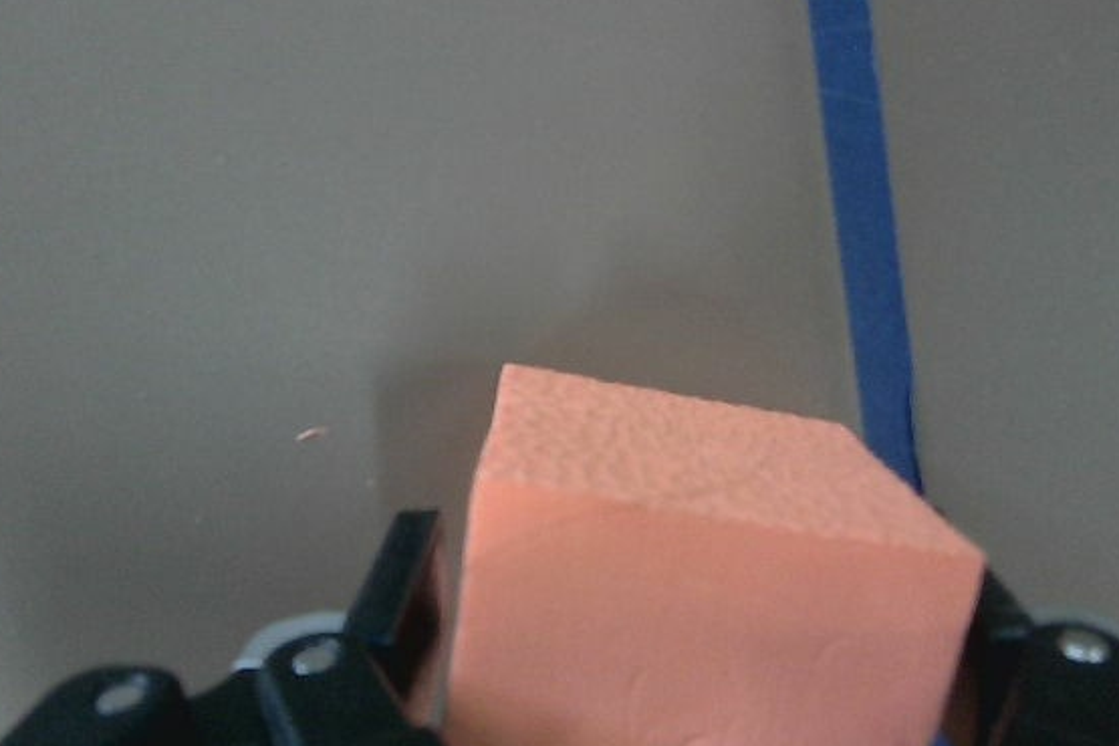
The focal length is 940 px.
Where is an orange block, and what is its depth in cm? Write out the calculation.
Location: (714, 613)
Opposite edges: (462, 579), (954, 669)
Span in pixels = √((954 − 462)² + (669 − 579)²) = 500 px
Real span ≈ 6.1 cm
Distance = focal length × real span ÷ span in pixels = 940 × 6.1 ÷ 500 = 11.5 cm
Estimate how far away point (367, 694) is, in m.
0.103
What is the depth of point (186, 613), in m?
0.172
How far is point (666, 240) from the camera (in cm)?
16.4
